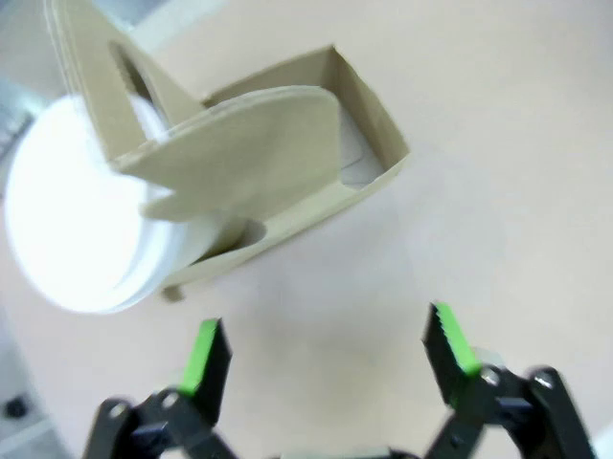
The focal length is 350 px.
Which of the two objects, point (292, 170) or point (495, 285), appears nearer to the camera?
point (292, 170)

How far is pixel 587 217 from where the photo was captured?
246 millimetres

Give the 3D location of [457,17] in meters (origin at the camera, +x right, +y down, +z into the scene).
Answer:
(0.147, -0.211, 0.269)

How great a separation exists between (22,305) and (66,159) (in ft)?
1.16

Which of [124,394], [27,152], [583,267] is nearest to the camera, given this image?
[27,152]

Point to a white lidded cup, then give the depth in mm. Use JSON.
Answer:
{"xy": [72, 225], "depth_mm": 111}

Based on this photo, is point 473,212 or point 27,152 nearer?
point 27,152

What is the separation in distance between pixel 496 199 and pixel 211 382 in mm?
256

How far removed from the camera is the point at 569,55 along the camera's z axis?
251 millimetres

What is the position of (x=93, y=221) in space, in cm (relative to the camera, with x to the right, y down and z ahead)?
(-7.7, -0.5, 11.0)

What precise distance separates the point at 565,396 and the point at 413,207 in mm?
210

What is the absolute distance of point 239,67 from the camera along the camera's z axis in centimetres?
29.4

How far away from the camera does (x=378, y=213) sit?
27.2 cm

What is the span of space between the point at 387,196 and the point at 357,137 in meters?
0.05

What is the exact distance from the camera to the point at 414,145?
0.27 metres

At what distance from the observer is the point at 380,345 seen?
26.8cm

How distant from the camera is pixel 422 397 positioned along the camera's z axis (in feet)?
0.85

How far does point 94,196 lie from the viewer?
0.11 metres
